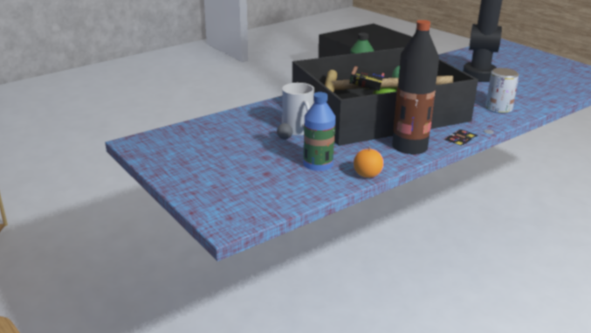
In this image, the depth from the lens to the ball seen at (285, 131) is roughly 1.50 m.
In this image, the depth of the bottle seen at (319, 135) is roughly 1.35 m.
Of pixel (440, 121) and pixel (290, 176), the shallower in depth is pixel (290, 176).
